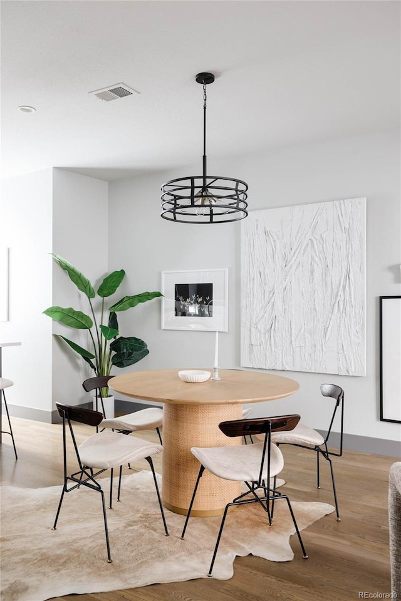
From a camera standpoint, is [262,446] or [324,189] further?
[324,189]

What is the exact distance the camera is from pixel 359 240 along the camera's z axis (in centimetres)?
423

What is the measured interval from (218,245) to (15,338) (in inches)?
104

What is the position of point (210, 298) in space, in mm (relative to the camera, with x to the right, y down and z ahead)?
(110, -17, 5113)

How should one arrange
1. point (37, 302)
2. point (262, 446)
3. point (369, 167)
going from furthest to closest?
point (37, 302)
point (369, 167)
point (262, 446)

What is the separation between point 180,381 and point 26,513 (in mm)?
1239

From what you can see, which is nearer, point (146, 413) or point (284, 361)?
point (146, 413)

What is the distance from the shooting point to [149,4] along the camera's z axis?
2.39m

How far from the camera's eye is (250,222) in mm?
4824

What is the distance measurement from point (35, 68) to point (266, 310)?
283 cm

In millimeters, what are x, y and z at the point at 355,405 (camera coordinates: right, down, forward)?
(1368, 926, 4254)

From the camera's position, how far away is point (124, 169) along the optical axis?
5461 mm

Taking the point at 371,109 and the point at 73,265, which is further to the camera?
the point at 73,265

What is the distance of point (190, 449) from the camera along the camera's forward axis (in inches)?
114

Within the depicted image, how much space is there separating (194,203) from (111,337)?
273 centimetres

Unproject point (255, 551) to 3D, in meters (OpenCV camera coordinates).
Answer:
(0.28, 1.30, 2.50)

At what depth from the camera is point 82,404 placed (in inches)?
222

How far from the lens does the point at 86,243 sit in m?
5.75

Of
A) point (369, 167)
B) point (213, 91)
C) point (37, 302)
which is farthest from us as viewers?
point (37, 302)

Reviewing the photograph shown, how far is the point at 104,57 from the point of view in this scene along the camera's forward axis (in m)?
2.94

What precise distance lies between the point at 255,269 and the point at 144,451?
256 cm

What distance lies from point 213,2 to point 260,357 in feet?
10.4

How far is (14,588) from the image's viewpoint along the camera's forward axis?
2193 millimetres
